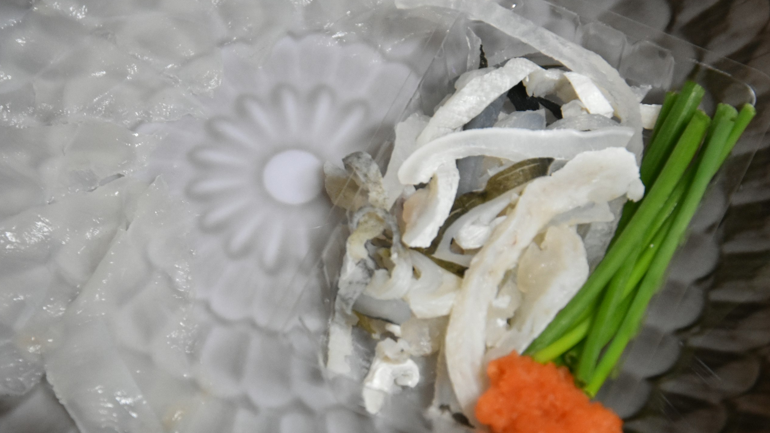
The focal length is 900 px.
In this photo, does the shredded fish skin located at (x=514, y=244) lie less than 400 millimeters from the point the shot was taken from?
[1] No
[2] Yes
2
Which one is closer up, point (x=209, y=359) or point (x=570, y=165)?
[1] point (x=209, y=359)
[2] point (x=570, y=165)
2
What's the camera's distance to the orange grated condiment located at (x=546, y=420)?
[1] 175 millimeters
[2] 314 millimeters
1
Tell me the distance from the viewpoint to point (x=488, y=40).
[1] 71 millimeters
[2] 390 millimeters
[3] 125 millimeters
[4] 221 millimeters
4
Could you estimate how far point (x=654, y=79) is from the camera?
[1] 212 millimeters
[2] 313 millimeters
[3] 680 millimeters
[4] 461 millimeters
1
how far is it the orange grated condiment located at (x=546, y=420) to point (x=209, y=359)
[1] 17 millimeters
[2] 8 millimeters
[3] 37 millimeters
[4] 80 millimeters
4
